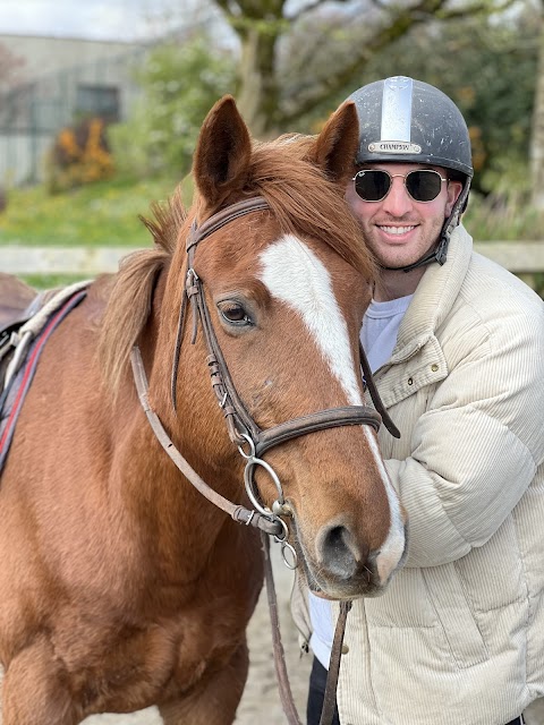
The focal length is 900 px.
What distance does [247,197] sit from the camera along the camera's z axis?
2047mm

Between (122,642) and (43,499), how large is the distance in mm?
451

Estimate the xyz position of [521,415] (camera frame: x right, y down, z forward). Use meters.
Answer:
(0.56, 0.12, 2.03)

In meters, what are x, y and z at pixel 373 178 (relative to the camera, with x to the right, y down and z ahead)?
(0.26, -0.46, 2.28)

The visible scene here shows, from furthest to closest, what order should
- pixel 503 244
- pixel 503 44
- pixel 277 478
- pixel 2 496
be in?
pixel 503 44 > pixel 503 244 > pixel 2 496 > pixel 277 478

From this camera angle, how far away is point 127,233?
12.7 meters

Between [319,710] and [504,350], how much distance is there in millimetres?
1357

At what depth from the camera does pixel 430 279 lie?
7.41 feet

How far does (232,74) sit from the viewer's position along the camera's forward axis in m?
14.3

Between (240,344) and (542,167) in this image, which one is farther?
(542,167)

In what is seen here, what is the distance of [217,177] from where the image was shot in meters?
2.06

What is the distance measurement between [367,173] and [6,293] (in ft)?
5.69

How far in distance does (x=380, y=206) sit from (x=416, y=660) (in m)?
1.13

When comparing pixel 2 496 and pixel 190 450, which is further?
pixel 2 496

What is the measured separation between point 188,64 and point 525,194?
20.2ft

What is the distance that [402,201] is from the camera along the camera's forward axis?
7.42ft

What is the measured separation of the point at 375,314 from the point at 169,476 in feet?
2.29

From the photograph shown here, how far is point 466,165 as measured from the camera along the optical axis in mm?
2398

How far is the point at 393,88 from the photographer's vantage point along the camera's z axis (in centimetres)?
238

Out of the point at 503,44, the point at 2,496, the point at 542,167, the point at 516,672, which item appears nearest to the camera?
the point at 516,672

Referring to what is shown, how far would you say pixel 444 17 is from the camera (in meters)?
9.52

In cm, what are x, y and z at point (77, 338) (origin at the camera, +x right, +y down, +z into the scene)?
(-59, -7, 274)

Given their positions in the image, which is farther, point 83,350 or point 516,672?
point 83,350
